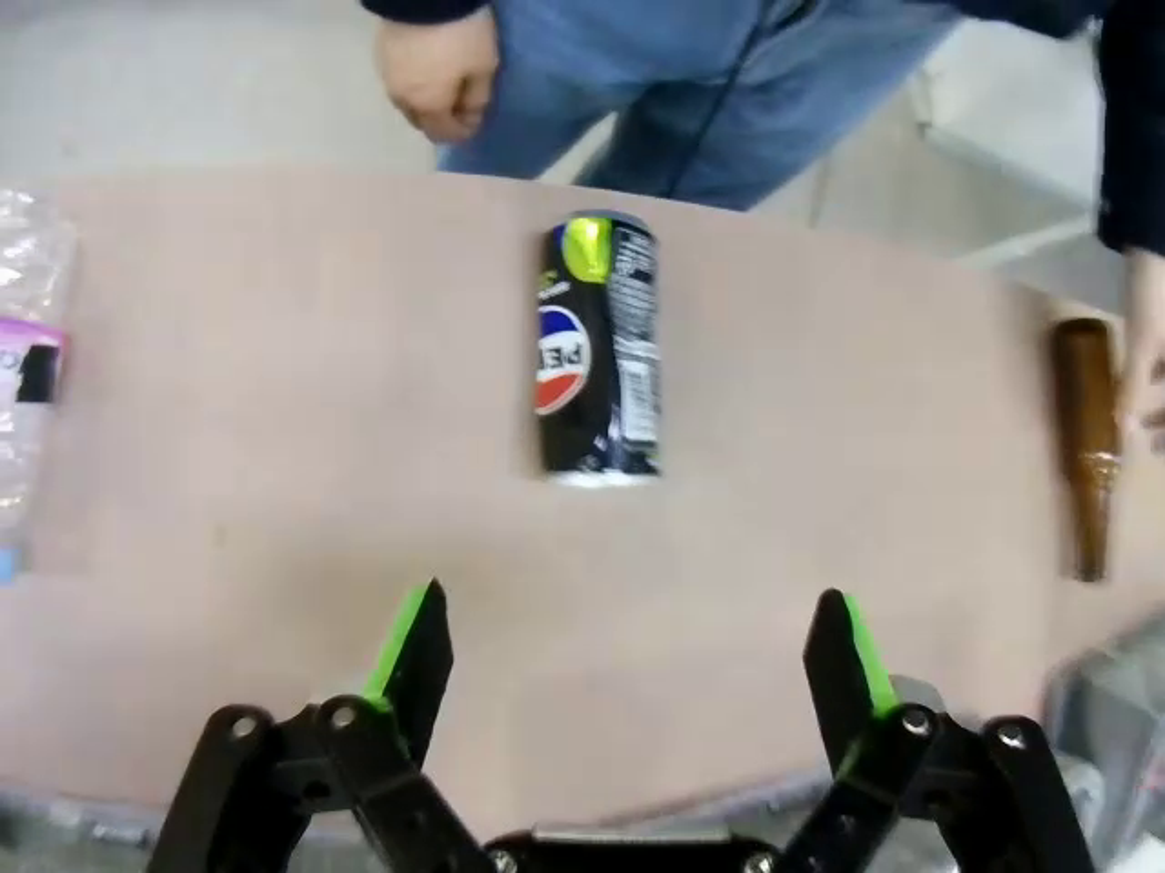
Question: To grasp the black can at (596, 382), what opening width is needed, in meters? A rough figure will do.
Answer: 0.05 meters

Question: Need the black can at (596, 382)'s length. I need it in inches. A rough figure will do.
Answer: 4 inches

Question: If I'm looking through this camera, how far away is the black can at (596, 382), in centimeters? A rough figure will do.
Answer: 26 centimeters

